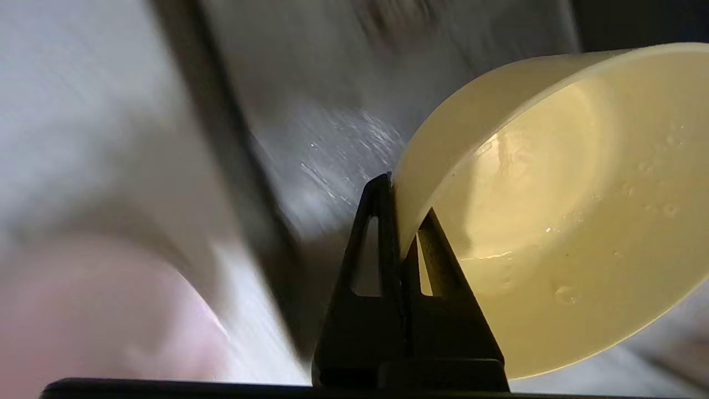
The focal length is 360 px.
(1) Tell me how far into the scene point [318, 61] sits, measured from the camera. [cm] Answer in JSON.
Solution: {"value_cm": 45.9}
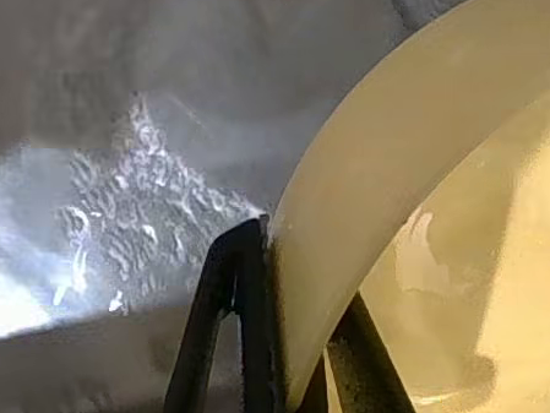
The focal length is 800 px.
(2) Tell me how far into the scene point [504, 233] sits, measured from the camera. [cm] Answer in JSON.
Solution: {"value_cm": 16.7}
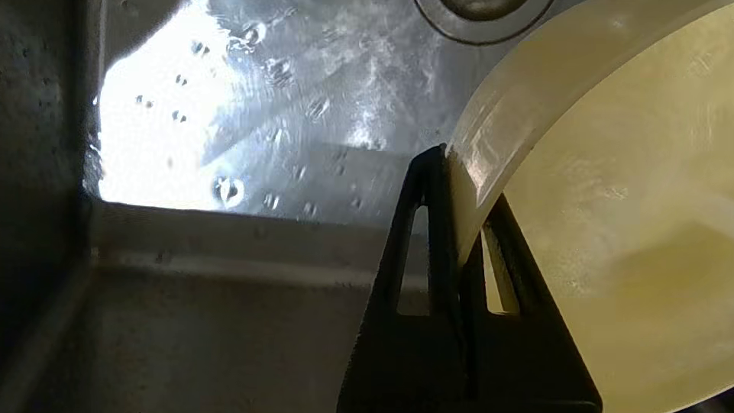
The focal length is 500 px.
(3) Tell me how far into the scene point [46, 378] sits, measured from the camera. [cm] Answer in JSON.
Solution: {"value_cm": 30.2}
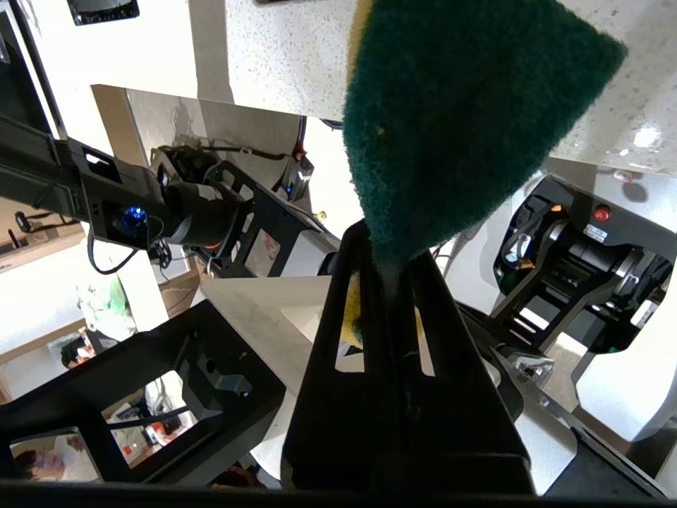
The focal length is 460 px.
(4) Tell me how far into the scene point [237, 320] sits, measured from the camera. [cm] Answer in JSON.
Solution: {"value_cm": 29.4}
